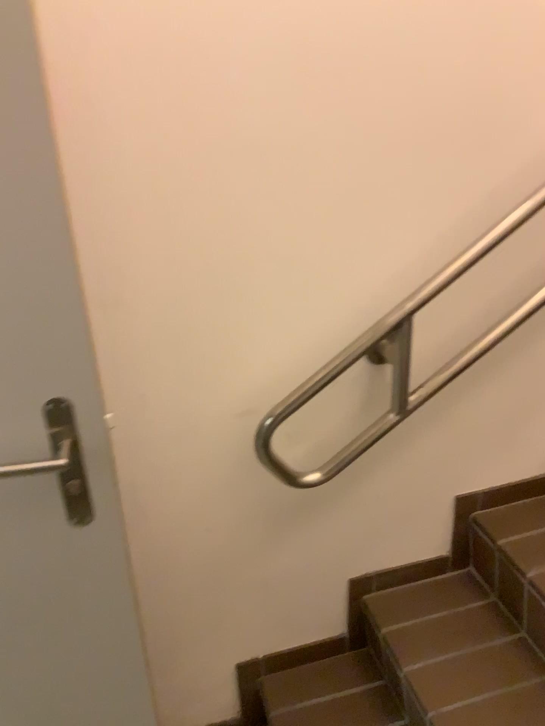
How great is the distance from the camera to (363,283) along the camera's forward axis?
1.15 meters

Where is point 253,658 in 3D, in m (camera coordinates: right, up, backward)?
(-0.04, -0.73, -1.46)

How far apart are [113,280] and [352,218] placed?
43cm

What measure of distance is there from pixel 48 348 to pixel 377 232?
24.2 inches

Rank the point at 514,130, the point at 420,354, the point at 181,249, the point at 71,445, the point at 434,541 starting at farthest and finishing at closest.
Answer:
the point at 434,541 > the point at 420,354 > the point at 514,130 > the point at 181,249 > the point at 71,445

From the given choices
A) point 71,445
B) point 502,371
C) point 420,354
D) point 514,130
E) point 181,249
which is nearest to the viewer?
point 71,445

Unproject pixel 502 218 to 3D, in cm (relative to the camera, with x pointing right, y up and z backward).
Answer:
(42, 25, -111)

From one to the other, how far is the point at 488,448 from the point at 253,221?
2.60 feet

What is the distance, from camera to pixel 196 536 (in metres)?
1.27

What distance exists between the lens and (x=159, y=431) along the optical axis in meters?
1.16

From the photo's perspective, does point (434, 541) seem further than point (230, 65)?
Yes

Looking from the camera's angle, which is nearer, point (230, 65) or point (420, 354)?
point (230, 65)

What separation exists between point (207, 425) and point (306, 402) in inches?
8.0

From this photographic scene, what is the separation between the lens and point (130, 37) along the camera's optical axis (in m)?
0.88

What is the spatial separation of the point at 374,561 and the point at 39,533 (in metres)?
0.81

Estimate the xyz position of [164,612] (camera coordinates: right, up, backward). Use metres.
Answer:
(-0.23, -0.56, -1.32)

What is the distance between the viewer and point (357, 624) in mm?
1444

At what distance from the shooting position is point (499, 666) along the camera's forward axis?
1278 millimetres

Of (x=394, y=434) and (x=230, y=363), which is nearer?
(x=230, y=363)

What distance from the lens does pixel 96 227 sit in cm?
97

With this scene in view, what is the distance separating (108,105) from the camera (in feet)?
3.00

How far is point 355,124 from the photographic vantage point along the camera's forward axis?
1.03 meters

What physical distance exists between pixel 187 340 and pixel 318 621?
2.68 ft
